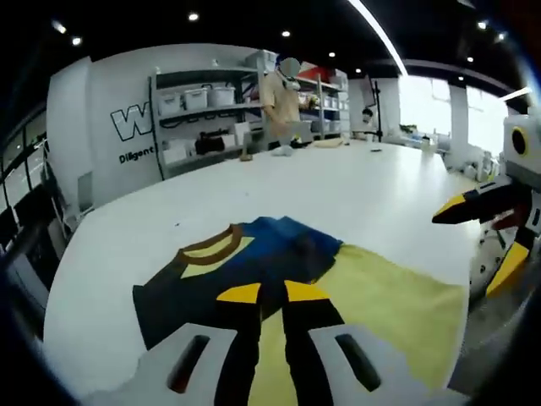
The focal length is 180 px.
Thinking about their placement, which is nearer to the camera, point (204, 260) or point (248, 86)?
point (204, 260)

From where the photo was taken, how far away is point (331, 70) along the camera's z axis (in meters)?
3.903

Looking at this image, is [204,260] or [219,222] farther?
[219,222]

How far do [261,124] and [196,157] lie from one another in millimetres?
1403

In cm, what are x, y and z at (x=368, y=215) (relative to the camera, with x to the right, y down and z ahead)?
(21.4, 2.8, 36.8)

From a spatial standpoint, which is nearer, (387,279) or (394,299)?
(394,299)

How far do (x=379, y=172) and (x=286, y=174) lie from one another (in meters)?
0.396

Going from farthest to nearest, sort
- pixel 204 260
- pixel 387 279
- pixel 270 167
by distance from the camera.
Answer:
pixel 270 167 > pixel 204 260 > pixel 387 279

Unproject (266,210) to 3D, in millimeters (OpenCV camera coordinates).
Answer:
(-20, 17, 437)

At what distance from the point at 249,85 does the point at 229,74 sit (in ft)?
2.349

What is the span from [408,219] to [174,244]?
52.1cm

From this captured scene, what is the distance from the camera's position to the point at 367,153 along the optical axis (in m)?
1.028

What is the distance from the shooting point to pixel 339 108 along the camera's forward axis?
11.966 ft

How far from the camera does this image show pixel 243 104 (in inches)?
80.97

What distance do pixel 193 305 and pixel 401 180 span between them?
72.5 cm

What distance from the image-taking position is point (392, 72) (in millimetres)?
3488

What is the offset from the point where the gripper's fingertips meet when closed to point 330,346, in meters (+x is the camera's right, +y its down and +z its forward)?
(0.023, 0.001, -0.077)

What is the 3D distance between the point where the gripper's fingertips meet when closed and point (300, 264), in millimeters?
142

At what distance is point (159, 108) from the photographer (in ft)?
4.888

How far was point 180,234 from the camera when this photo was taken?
36.2cm

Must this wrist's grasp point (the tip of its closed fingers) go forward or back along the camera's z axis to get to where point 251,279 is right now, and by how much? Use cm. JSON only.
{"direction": "forward", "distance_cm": 10.9}

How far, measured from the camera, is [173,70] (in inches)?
53.36

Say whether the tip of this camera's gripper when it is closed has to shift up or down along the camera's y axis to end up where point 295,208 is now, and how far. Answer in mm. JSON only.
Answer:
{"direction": "up", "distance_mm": 37}

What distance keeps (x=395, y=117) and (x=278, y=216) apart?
579.7cm

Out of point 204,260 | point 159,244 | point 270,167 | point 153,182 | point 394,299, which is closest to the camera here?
point 394,299

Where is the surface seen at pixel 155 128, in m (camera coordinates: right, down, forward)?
(-1.244, -0.774, 1.462)

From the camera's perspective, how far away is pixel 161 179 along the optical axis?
7.048ft
